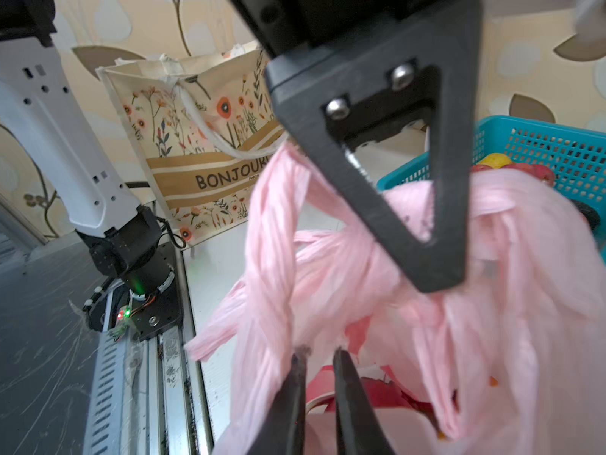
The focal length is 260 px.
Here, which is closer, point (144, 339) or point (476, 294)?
point (476, 294)

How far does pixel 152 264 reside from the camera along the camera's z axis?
42.3 cm

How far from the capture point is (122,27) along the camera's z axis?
51.7cm

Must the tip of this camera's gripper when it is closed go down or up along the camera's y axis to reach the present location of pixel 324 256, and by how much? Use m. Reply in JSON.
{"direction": "up", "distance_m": 0.037}

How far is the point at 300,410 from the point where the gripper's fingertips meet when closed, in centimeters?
2.6

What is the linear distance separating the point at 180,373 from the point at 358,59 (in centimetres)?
39.2

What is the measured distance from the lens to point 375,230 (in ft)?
0.28

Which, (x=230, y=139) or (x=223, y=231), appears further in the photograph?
(x=223, y=231)

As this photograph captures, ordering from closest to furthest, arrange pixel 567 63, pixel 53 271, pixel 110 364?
pixel 110 364 → pixel 567 63 → pixel 53 271

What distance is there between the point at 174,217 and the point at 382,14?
52.1 centimetres

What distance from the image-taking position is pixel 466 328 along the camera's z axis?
0.09 metres

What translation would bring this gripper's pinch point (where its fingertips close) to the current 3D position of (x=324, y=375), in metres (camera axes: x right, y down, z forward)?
(0.007, 0.028, 0.047)

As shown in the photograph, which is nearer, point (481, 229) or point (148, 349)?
point (481, 229)

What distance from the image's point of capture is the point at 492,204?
0.08 m

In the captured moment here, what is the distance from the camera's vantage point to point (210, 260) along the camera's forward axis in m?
0.50

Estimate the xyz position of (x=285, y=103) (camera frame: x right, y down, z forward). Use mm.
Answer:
(-5, -38, 82)

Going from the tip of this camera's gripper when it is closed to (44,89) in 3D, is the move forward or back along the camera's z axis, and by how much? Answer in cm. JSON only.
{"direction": "forward", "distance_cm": 16.4}

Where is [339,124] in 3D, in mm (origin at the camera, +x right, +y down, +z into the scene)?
(13, -34, 87)

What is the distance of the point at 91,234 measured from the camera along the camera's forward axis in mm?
342

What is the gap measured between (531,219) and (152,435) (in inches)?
15.50

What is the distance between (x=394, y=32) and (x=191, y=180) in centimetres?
46.2

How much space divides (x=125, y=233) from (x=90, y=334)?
0.18m

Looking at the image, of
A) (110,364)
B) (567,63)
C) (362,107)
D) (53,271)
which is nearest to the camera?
(362,107)

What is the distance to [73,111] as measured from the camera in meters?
0.28

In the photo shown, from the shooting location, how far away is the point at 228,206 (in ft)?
1.77

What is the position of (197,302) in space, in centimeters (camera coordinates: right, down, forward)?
(-17.0, 11.4, 43.0)

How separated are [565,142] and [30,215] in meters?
1.09
